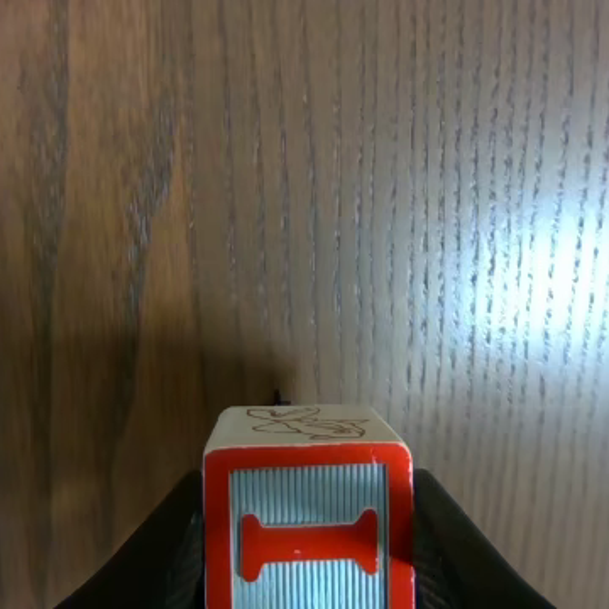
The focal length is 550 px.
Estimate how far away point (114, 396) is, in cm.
11.9
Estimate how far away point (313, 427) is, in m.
0.09
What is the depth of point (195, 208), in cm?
11.3
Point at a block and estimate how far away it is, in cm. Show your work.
Pixel: (307, 464)
Edges: (205, 507), (411, 507)
Size in the image = 411 - 205 = 206 px
Actual size ~ 2.9 cm
Depth = focal length * actual size / size in the image = 550 * 2.9 / 206 = 7.7 cm
